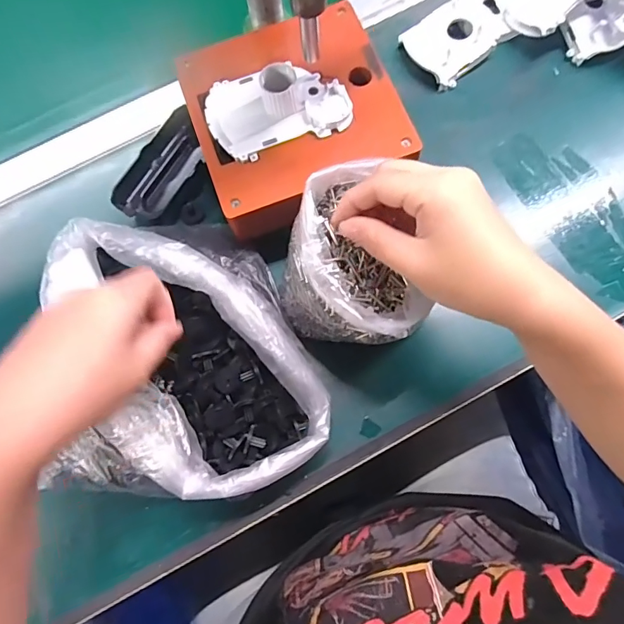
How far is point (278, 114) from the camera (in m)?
0.318
